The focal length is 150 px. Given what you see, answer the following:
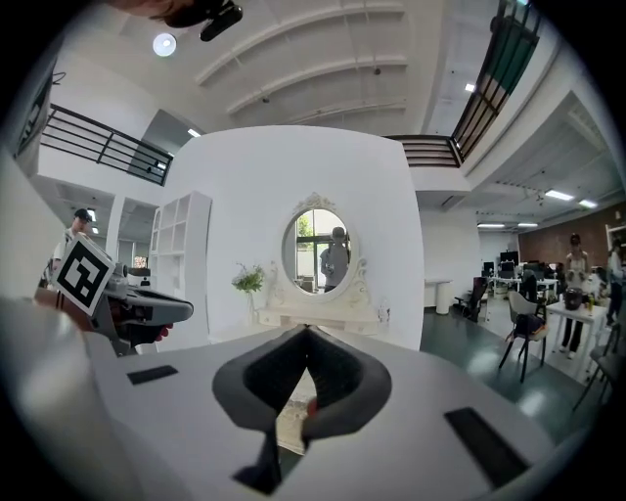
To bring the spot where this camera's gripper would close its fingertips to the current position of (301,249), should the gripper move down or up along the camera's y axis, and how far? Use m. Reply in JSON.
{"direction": "up", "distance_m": 0.073}

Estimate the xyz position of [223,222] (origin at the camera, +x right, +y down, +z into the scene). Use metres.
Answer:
(-0.848, -0.288, 1.312)

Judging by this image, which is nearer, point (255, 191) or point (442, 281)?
point (255, 191)

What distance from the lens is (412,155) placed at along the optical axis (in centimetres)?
210.7

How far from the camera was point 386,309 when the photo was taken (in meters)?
0.70

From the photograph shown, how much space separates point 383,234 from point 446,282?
121.78 inches

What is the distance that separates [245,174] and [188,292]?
1.26 meters

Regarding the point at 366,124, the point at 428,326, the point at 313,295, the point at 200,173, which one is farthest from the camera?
the point at 366,124

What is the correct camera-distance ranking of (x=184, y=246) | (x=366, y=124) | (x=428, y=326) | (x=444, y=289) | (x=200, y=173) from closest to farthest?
(x=184, y=246) < (x=200, y=173) < (x=428, y=326) < (x=444, y=289) < (x=366, y=124)

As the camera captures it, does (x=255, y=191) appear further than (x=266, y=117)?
No

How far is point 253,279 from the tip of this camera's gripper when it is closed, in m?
0.80

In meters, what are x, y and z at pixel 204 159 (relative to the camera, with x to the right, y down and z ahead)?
(-1.475, -1.292, 1.613)

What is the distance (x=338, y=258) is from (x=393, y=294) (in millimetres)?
388

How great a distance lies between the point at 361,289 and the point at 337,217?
1.519 feet

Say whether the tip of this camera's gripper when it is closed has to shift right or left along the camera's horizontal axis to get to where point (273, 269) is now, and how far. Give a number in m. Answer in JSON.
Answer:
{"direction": "left", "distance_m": 0.246}

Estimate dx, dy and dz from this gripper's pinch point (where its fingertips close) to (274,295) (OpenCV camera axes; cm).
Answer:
(-23.8, 24.2, 86.7)

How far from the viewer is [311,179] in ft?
3.27

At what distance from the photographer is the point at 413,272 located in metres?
0.76

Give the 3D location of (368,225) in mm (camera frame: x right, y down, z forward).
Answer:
(353, -161, 855)

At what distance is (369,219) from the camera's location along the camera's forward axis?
2.809 feet

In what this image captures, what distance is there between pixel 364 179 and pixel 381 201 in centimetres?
18.9

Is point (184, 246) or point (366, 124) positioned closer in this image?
point (184, 246)

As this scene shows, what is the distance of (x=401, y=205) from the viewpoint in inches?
31.94

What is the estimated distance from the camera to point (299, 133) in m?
1.10

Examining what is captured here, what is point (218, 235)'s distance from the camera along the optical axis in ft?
4.37

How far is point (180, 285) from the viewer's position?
5.216 ft

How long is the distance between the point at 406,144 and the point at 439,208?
1.72 metres
